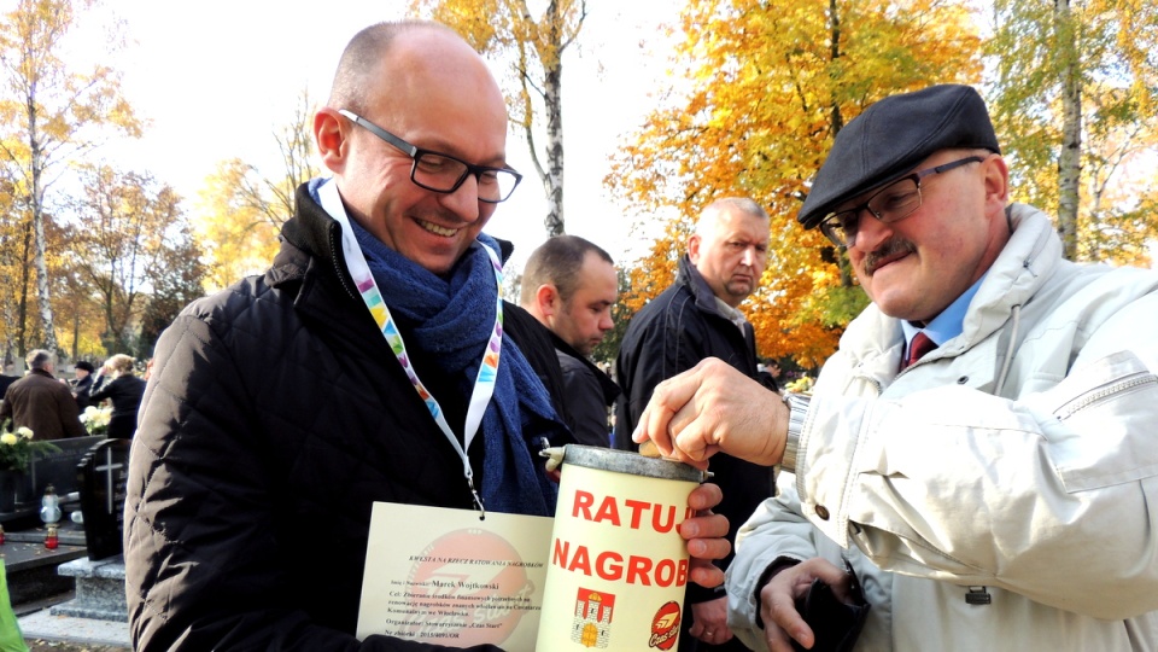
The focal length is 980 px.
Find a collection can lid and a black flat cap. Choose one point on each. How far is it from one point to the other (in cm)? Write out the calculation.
Collection can lid: pixel (625, 463), depth: about 84.3 cm
Black flat cap: pixel (898, 143), depth: about 114.5 cm
Gap across the image: about 47.1 cm
Depth gap = 114.5 - 84.3 = 30.2 cm
Distance = sqrt(gap across the image^2 + depth gap^2) = sqrt(47.1^2 + 30.2^2) = 56.0 cm
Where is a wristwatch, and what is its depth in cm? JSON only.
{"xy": [794, 426], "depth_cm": 93.0}
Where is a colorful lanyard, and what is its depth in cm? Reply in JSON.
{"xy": [399, 348], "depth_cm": 102.0}
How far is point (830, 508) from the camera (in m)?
0.910
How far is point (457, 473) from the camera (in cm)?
103.2
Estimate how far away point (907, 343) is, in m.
1.271
